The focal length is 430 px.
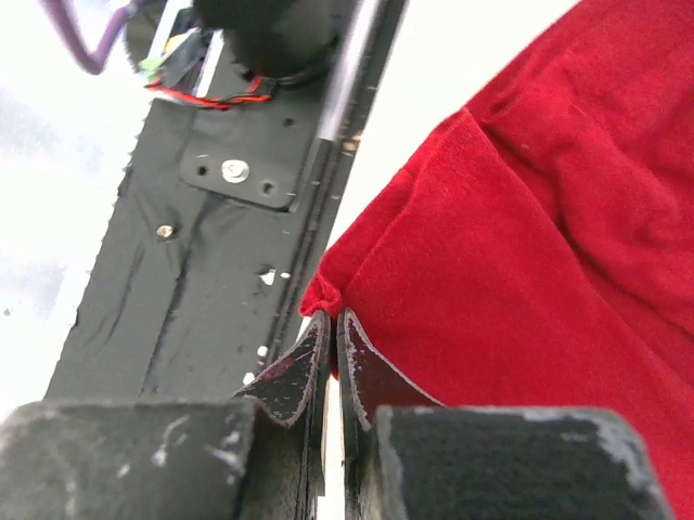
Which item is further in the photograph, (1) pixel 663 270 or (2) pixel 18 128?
(2) pixel 18 128

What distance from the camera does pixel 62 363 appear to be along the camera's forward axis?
24.3 cm

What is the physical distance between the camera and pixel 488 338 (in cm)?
19.6

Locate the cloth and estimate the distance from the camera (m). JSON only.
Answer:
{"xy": [521, 249], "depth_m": 0.194}

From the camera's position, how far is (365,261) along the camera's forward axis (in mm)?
168

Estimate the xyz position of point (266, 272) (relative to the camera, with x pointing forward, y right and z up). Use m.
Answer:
(0.243, -0.046, -0.005)

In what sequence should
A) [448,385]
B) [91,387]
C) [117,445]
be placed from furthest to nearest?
[91,387] > [448,385] > [117,445]

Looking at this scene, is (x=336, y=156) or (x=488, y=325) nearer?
(x=488, y=325)

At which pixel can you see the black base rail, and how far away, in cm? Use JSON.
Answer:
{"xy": [207, 249], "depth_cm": 24.5}

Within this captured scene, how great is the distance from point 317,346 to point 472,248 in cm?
10.7

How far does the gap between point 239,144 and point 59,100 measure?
125 mm

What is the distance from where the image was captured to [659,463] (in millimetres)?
195

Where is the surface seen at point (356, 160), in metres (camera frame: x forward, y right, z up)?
(0.249, 0.005, 0.060)

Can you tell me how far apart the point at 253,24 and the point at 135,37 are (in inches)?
5.26

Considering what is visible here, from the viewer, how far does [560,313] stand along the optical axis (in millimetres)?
199

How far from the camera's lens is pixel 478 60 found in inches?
9.79

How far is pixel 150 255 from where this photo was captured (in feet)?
0.805

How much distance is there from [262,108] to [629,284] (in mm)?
216

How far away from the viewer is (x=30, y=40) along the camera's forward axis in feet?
0.896
